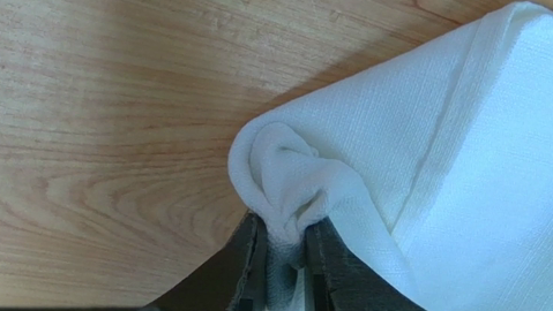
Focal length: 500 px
> Let me know the depth of the point at (122,127).
14.3 centimetres.
> Which of the point at (117,236) and the point at (466,303) is at the front, depth-wise?
The point at (117,236).
> distance the point at (466,303) and the point at (273,194)
12.0 centimetres.
